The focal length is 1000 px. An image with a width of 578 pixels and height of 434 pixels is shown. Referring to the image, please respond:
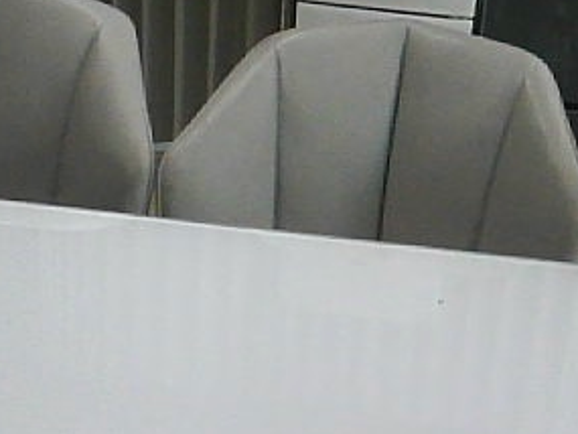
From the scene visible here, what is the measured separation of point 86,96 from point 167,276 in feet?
1.51

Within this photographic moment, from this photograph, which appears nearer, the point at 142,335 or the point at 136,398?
the point at 136,398

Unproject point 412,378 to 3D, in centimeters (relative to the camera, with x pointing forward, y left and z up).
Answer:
(63.2, -7.9, -10.3)

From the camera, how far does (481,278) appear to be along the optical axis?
819 mm

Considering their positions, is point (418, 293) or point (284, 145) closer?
point (418, 293)

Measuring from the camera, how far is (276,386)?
0.61 meters

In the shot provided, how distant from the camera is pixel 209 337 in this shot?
0.67 metres

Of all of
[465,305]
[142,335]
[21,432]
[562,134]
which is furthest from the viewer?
[562,134]

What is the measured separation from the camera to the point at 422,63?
1180mm

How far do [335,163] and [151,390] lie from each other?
2.045 ft

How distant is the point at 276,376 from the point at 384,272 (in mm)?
222

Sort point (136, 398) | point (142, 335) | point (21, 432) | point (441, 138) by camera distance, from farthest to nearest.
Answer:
point (441, 138) > point (142, 335) > point (136, 398) > point (21, 432)

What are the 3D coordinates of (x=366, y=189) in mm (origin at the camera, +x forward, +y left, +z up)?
(1183, -92, 32)

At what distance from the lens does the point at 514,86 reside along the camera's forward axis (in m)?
1.13

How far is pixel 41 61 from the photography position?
121.1cm

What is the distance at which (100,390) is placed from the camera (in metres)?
0.59

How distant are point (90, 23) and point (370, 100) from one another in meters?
0.34

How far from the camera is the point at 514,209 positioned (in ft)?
3.55

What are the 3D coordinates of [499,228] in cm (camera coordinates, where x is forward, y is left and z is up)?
(109.7, -23.3, -1.2)

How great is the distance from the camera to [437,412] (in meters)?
0.59

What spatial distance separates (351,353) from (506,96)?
559mm

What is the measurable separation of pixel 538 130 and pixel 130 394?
64.0 cm

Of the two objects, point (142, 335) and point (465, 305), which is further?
point (465, 305)
